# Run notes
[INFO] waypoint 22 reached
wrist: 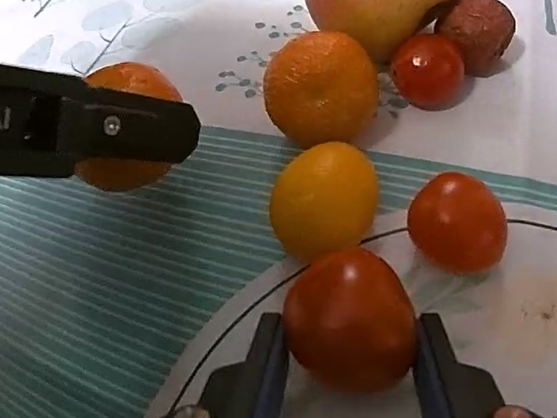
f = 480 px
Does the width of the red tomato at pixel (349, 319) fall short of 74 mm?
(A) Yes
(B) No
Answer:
(A) Yes
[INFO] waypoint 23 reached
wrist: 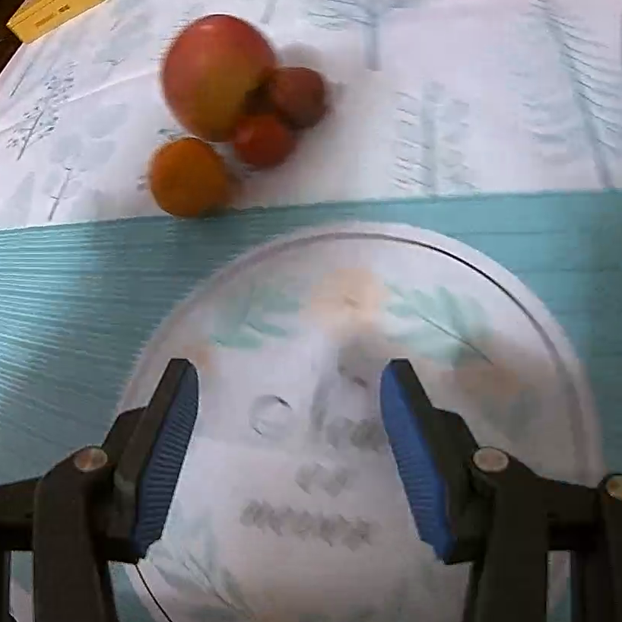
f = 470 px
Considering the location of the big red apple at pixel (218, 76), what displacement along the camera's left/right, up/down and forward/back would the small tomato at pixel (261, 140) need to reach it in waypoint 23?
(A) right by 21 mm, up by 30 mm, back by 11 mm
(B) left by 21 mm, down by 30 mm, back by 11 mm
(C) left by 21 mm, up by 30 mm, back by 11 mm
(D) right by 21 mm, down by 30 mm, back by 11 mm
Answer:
(C) left by 21 mm, up by 30 mm, back by 11 mm
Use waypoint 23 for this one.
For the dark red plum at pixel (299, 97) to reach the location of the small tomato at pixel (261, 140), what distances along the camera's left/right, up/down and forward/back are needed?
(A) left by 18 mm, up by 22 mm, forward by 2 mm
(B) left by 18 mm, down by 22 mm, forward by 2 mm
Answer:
(B) left by 18 mm, down by 22 mm, forward by 2 mm
